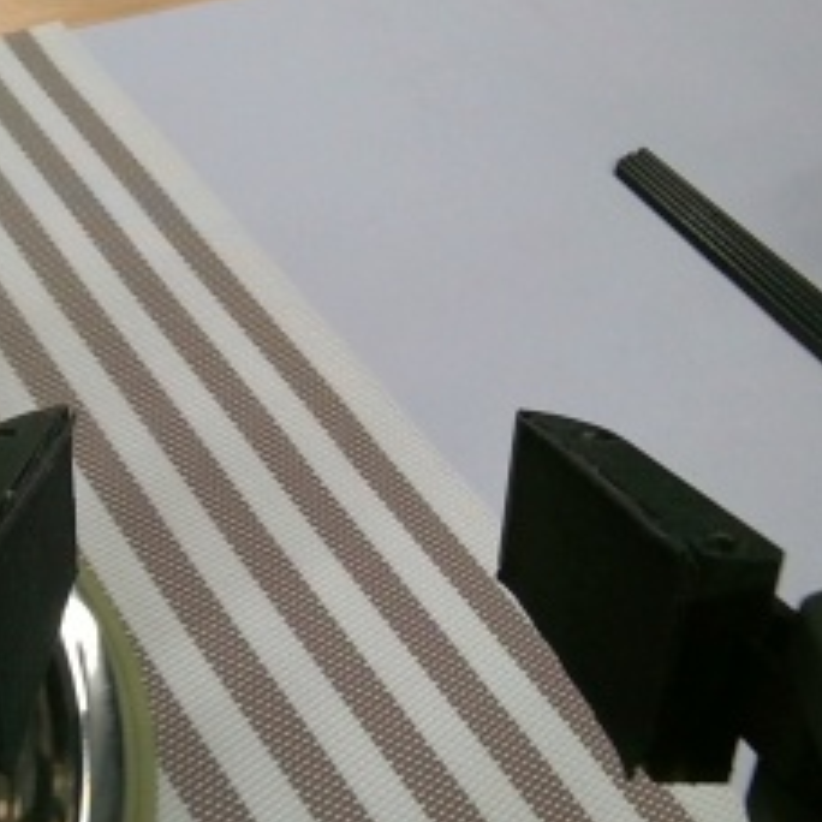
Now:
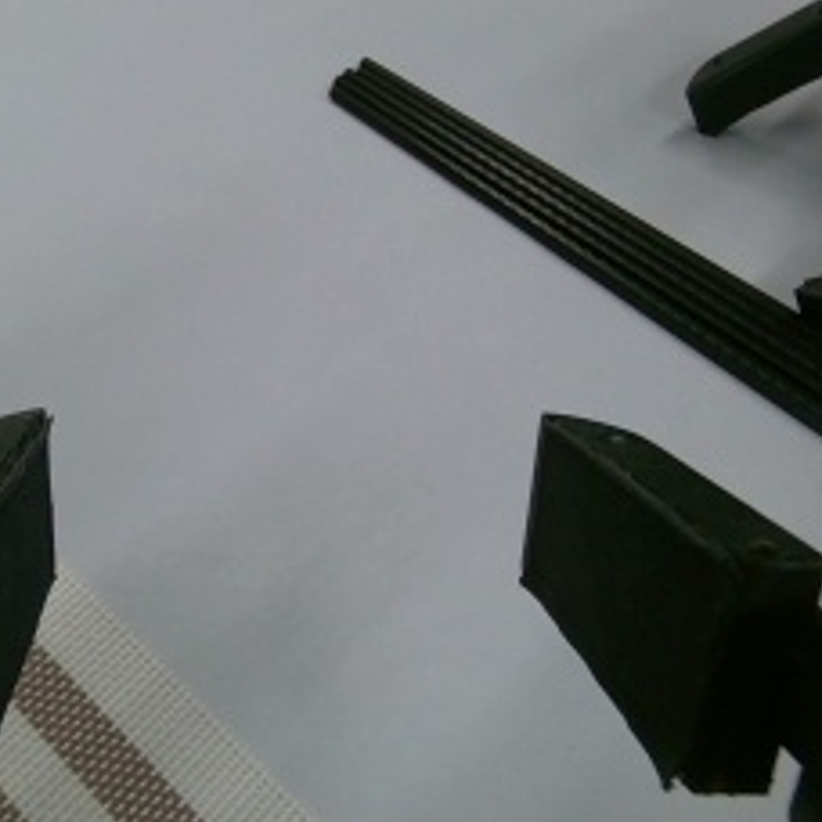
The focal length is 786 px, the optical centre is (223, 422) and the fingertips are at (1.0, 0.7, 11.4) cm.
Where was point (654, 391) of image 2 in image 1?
out of view
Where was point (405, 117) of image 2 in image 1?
[671, 197]
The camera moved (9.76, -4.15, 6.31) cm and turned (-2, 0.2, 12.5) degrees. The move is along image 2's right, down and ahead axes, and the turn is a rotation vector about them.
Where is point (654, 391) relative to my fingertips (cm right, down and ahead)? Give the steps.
Match in image 1: out of view, so can't triangulate
Estimated depth ≈ 20.2 cm
Right of the camera = (x − centre x) × depth / focal length = (654 − 223) × 20.2 / 786 = 11.1 cm
Down from the camera = (y − centre y) × depth / focal length = (391 − 422) × 20.2 / 786 = -0.8 cm
From the fingertips = (right, down, depth) − fingertips = (11.1, -0.8, 20.2) − (1.0, 0.7, 11.4) = (10.1, -1.5, 8.8) cm
Between the fingers? no
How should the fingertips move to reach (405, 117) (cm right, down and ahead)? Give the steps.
Match in image 1: (671, 197)
Lens distortion: small
With the camera's turn undone = (671, 197) rotated by (2, -0.2, -12.5) degrees = (610, 75)
Disparity in x = 610 − 405 = 205 px
Pixels from centre = 610 − 223 = 387 px
Depth = (focal length × move right − pixels from centre × move ahead) / disparity = (786 × 9.76 − 387 × 6.31) / 205 = (7671.36 − 2441.97) / 205 = 5229.39 / 205 = 25.5 cm
Right of the camera = (x − centre x) × depth / focal length = (405 − 223) × 25.5 / 786 = 5.9 cm
Down from the camera = (y − centre y) × depth / focal length = (117 − 422) × 25.5 / 786 = -9.9 cm
From the fingertips = (right, down, depth) − fingertips = (5.9, -9.9, 25.5) − (1.0, 0.7, 11.4) = (4.9, -10.6, 14.1) cm
Between the fingers? no
